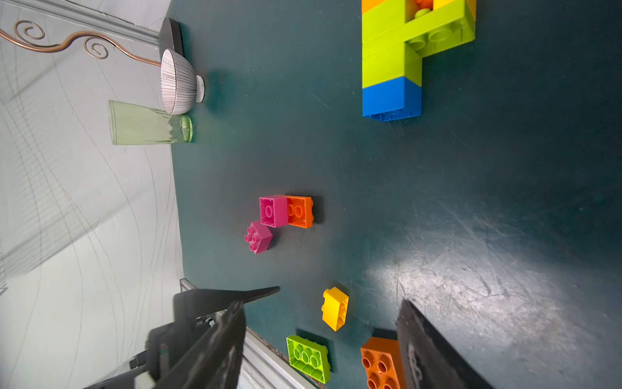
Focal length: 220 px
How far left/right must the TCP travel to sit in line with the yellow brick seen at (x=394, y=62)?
4.9 centimetres to the right
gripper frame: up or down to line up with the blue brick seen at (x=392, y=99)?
up
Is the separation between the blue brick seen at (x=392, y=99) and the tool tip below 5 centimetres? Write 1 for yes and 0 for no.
0
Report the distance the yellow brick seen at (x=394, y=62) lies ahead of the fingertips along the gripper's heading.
10.4 centimetres
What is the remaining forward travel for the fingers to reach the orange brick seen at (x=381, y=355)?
4.3 centimetres
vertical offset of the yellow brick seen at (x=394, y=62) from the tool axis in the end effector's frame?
9.3 centimetres up
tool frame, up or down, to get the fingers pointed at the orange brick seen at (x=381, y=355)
down
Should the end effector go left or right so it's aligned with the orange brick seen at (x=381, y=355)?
right
